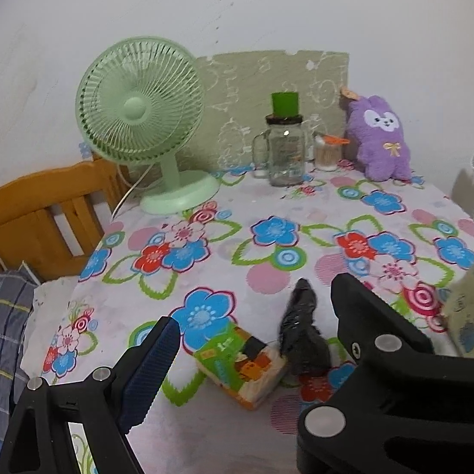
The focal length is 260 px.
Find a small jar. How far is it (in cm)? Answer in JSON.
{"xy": [325, 152], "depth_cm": 55.9}
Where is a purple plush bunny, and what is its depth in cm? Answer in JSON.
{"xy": [380, 137], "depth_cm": 50.9}
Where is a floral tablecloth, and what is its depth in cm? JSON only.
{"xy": [272, 223], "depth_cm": 41.9}
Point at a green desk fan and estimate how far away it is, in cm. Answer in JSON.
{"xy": [143, 120], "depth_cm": 32.3}
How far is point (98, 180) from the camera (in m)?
0.53
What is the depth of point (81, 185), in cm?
53.1
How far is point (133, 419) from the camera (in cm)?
6.4
